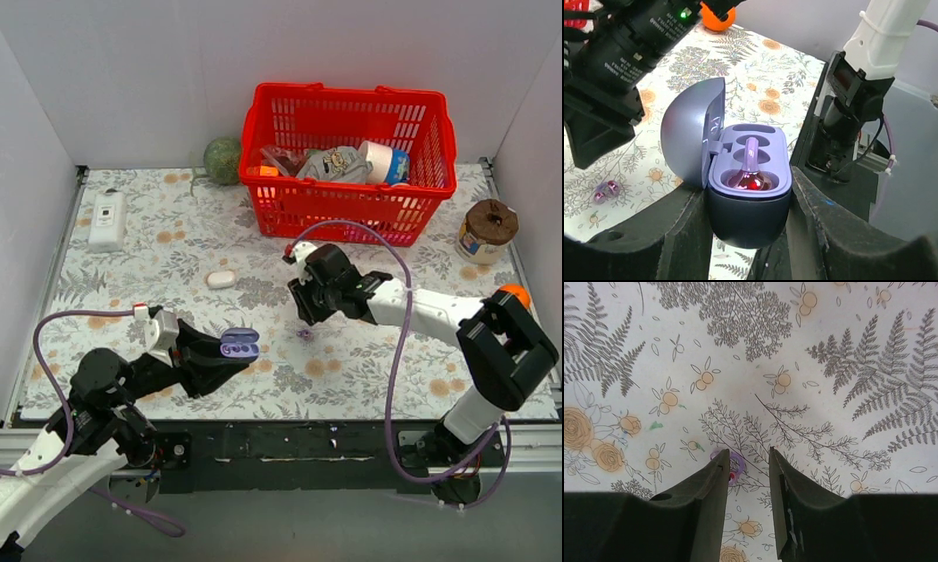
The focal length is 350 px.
> Estimate how far from the lens the purple case at pixel x=744, y=226 is.
[A] 107 millimetres
[B] 41 millimetres
[C] 66 millimetres
[D] 25 millimetres
[A]
> Report the depth value at pixel x=739, y=79.
[A] 341 millimetres
[B] 634 millimetres
[B]
> Pixel x=773, y=102 to the purple case at pixel x=744, y=226, how far?
[A] 515 millimetres
[B] 1503 millimetres
[C] 880 millimetres
[A]
> Pixel x=828, y=262 and pixel x=657, y=127: which is further from the camera?
[A] pixel x=657, y=127
[B] pixel x=828, y=262
[A]
